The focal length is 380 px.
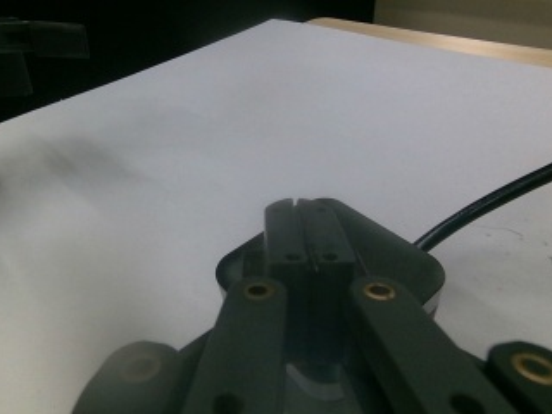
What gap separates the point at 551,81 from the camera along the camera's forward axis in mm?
324

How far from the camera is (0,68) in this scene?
0.604 feet

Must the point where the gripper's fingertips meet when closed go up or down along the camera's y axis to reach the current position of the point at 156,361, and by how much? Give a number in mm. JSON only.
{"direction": "down", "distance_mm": 17}

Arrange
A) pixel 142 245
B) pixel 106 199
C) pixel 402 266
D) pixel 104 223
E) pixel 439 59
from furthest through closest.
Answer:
pixel 439 59 → pixel 106 199 → pixel 104 223 → pixel 142 245 → pixel 402 266

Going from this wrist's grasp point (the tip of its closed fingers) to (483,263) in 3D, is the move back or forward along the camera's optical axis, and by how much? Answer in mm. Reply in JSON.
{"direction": "forward", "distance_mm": 79}

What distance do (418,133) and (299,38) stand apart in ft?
0.914

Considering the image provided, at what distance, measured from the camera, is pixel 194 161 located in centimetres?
29.7

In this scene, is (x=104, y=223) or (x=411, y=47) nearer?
(x=104, y=223)

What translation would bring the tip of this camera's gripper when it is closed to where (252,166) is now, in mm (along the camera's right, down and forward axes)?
(-22, -37, 169)

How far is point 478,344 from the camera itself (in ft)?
0.528

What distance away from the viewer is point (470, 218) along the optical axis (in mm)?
172

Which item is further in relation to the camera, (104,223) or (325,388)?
(104,223)

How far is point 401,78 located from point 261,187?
202mm

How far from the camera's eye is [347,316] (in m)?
0.071

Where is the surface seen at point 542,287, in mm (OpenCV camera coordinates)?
(123, 37, 177)

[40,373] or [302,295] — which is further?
[40,373]

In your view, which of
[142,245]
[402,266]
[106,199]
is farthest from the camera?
[106,199]

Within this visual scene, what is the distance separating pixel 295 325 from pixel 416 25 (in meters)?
1.590

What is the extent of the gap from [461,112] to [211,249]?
22.7 centimetres

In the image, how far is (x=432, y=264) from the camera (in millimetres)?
123

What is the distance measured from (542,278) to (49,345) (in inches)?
9.55

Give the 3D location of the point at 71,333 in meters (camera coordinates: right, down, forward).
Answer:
(-0.105, 0.065, 0.187)

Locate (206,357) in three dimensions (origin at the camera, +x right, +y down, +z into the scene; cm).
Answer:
(-1.0, 2.2, 5.4)

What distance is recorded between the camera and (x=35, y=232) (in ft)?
0.829

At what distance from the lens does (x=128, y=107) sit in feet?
1.296

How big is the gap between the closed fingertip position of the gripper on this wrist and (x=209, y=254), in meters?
0.116

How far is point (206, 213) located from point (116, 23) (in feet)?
2.041
